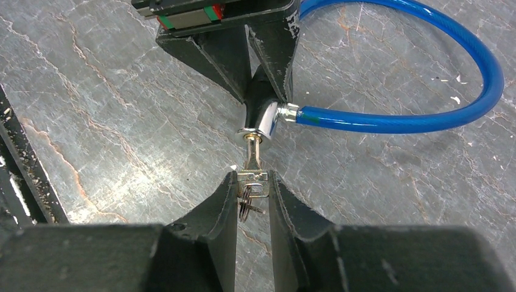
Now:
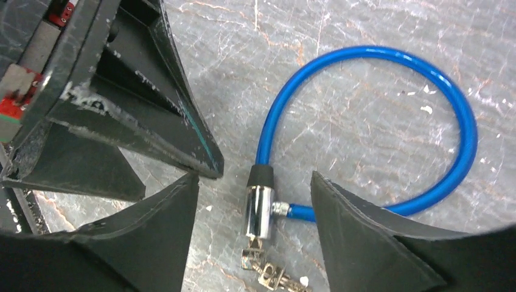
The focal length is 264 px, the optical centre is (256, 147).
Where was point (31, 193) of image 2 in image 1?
[16, 121]
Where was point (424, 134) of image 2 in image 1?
hidden
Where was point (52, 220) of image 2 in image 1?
[46, 157]
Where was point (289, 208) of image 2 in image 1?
moved
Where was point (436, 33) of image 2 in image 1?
[477, 20]
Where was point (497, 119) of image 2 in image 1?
[513, 120]
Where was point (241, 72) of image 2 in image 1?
hidden
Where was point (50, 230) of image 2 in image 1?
[43, 168]
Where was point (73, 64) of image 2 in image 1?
moved
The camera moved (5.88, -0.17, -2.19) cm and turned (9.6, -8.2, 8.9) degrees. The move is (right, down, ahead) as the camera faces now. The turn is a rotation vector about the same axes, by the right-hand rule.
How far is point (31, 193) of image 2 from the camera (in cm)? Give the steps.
Match in image 1: (16, 121)
Lens distortion: small
With the camera's turn undone = (16, 121) rotated by (-9.6, 8.2, -8.9) degrees = (78, 197)
Shift in x = 78 - 31 = 47 px
Pixels from centre = 78 - 256 = -178 px
Depth = (focal length × move right - pixels from centre × move ahead) / shift = (264 × 5.88 - (-178) × (-2.19)) / 47 = (1552.32 - 389.82) / 47 = 1162.5 / 47 = 24.7 cm
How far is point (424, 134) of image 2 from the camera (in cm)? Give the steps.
Match in image 1: hidden, so can't triangulate
Estimated depth ≈ 24.8 cm
